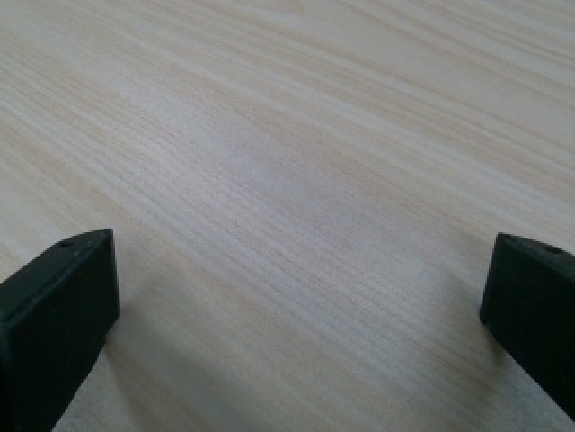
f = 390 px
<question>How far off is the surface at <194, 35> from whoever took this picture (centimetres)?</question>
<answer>Approximately 14.7 cm</answer>
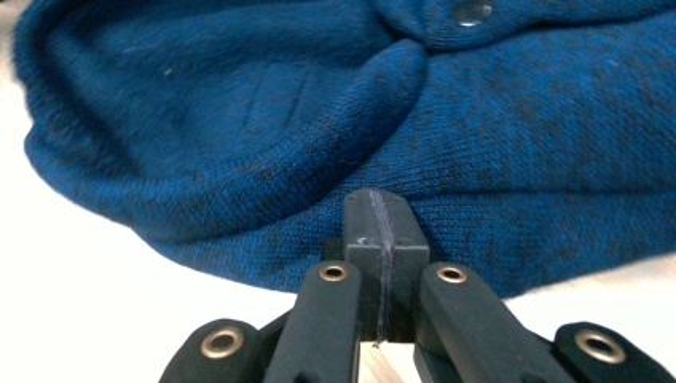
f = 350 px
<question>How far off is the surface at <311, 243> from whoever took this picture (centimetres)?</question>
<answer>Approximately 10.9 cm</answer>
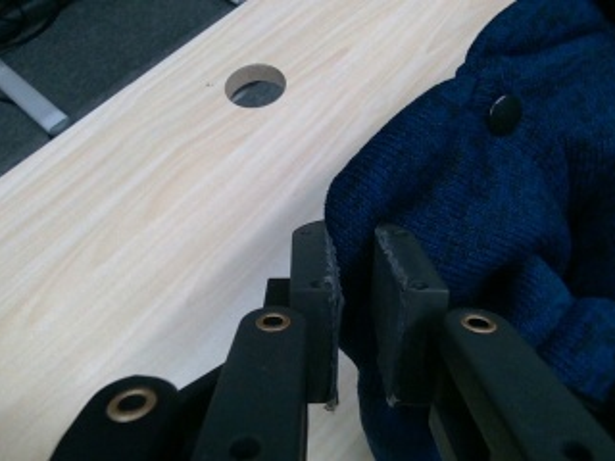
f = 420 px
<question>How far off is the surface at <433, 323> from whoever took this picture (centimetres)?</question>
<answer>Approximately 7.3 cm</answer>
